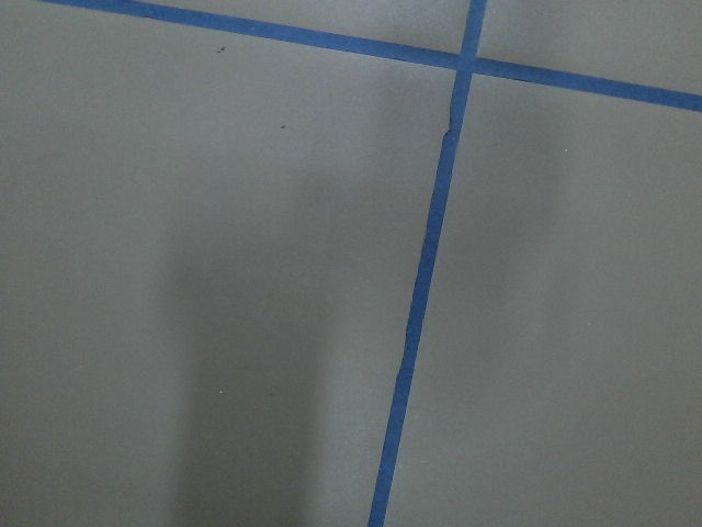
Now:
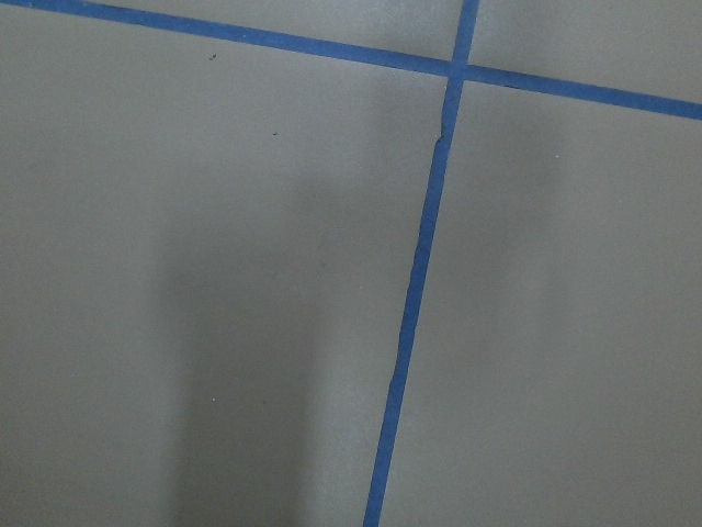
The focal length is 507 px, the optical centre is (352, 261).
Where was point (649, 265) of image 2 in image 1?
[658, 259]
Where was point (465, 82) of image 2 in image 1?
[474, 75]
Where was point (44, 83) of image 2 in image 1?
[53, 76]
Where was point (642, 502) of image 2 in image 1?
[649, 496]
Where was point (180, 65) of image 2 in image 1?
[188, 58]
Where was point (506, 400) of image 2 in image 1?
[513, 393]
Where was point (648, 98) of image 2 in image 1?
[658, 91]
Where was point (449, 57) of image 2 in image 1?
[457, 50]
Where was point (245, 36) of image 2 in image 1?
[253, 29]
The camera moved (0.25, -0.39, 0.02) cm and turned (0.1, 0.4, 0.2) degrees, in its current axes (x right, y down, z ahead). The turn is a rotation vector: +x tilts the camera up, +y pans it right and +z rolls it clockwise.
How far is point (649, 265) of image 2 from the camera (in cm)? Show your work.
Match in image 1: (658, 259)
Lens distortion: small
With the camera's turn undone = (658, 259) rotated by (-0.1, -0.4, -0.2) degrees = (653, 259)
Parallax in y = 259 - 265 = -6 px, too small to triangulate
Estimated depth ≈ 32.5 cm
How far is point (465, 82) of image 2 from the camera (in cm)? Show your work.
Match in image 1: (474, 75)
Lens distortion: small
With the camera's turn undone = (474, 75) rotated by (-0.1, -0.4, -0.2) degrees = (470, 76)
Parallax in y = 76 - 82 = -6 px, too small to triangulate
Estimated depth ≈ 32.7 cm
